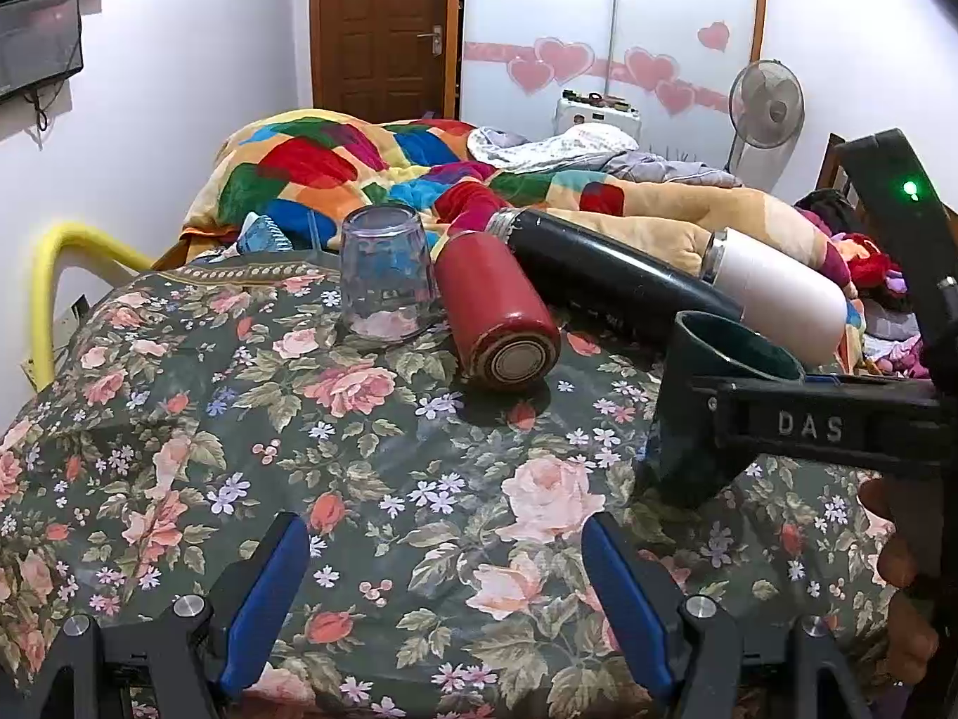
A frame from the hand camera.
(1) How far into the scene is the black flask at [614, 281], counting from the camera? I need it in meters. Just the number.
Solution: 0.277
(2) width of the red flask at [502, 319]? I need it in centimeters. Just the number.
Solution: 5.6
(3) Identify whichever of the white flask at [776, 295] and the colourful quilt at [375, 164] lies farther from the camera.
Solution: colourful quilt
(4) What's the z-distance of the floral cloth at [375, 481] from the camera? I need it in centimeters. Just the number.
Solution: 22.7
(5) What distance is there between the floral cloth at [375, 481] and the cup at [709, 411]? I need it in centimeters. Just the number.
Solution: 16.7
